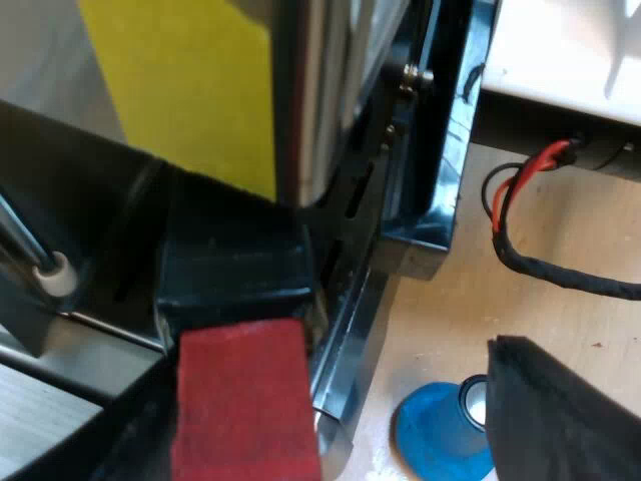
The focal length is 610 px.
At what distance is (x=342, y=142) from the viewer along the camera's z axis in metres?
0.099

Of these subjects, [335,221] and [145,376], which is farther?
[335,221]

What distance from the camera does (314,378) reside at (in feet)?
0.837

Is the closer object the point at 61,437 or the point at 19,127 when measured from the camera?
the point at 19,127

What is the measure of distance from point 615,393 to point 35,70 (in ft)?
1.053

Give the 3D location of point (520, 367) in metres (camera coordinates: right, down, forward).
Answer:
(0.032, 0.019, 0.102)

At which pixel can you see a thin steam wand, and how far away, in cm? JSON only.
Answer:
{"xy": [45, 266], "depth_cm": 22.6}

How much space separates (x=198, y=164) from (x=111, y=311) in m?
0.181

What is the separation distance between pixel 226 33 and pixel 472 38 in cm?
10.9

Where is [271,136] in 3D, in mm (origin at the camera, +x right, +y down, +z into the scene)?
(-8, -17, 88)

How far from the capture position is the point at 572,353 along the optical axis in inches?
13.18

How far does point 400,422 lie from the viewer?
0.297m

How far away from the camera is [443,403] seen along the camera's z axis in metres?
0.267

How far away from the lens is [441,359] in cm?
32.6

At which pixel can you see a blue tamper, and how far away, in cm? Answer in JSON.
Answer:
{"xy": [441, 431], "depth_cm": 26.9}

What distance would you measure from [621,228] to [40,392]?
33.3 cm

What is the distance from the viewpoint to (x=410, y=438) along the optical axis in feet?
0.950

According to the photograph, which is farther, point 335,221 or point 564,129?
point 335,221

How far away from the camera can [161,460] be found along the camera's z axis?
0.096 metres
